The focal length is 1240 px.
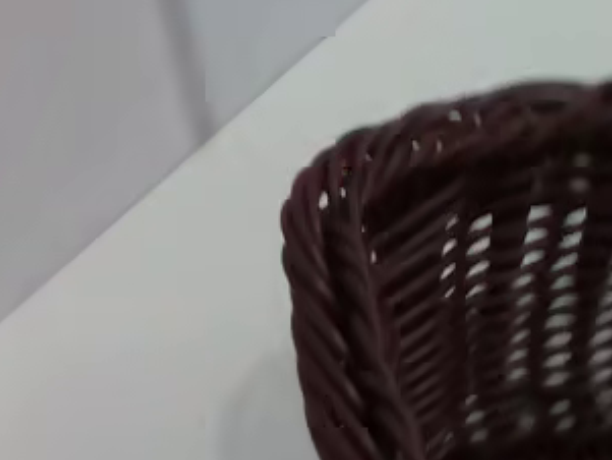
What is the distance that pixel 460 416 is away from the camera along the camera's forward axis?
43.0cm

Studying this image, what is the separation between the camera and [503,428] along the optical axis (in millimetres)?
434

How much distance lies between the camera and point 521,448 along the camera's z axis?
43.3cm

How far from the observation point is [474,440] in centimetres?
43.3
